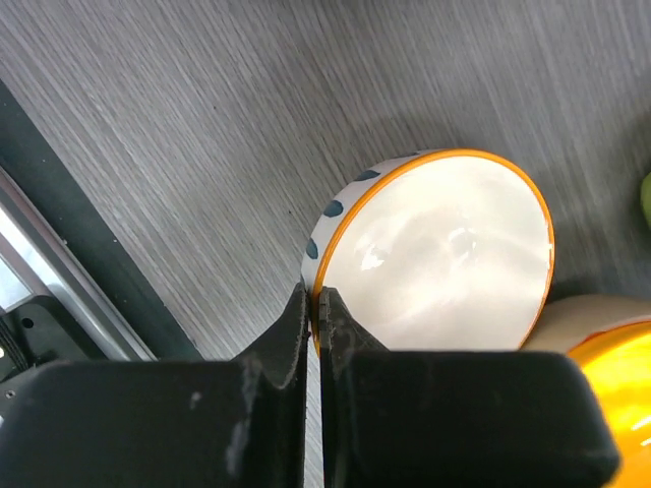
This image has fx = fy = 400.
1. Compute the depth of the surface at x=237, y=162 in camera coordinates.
19.9 cm.
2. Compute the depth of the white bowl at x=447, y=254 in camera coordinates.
19.2 cm.
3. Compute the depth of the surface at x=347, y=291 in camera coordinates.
18.7 cm.
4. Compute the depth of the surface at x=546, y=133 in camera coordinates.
19.7 cm.
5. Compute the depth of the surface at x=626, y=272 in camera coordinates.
22.1 cm.
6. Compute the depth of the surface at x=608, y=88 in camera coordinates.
19.2 cm.
